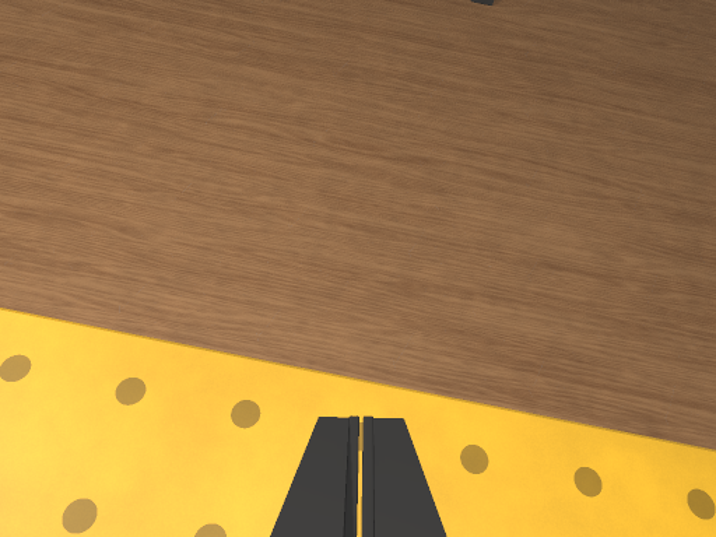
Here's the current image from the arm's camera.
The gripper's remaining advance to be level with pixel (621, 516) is 8.9 centimeters.
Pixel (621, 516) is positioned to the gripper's right.
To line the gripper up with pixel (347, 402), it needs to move 0.8 centimeters left.
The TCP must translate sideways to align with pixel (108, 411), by 11.5 centimeters left.
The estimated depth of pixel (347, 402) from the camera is 26.6 centimeters.
